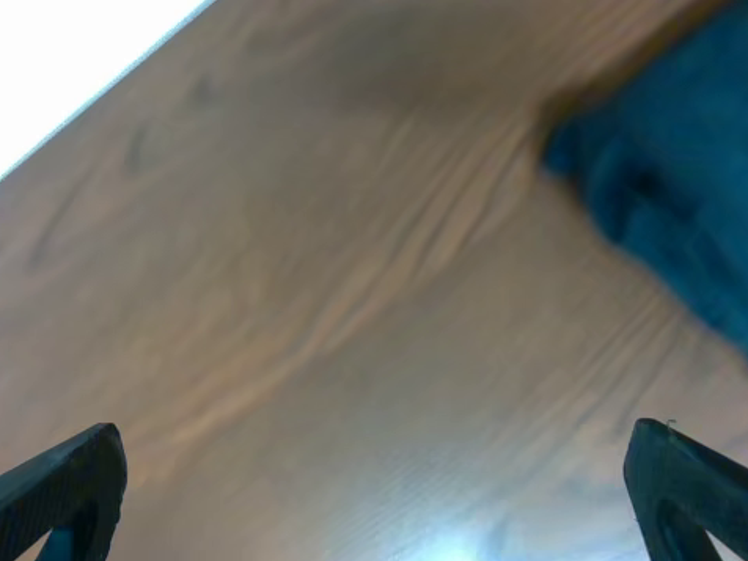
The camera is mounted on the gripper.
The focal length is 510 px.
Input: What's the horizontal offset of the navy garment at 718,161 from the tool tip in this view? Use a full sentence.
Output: The arm's lateral step to align the jaws with the navy garment at 718,161 is 23.6 cm right.
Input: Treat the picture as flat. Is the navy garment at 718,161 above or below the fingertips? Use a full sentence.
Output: The navy garment at 718,161 appears above the fingertips in the picture.
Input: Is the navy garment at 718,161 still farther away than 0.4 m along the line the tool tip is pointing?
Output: no
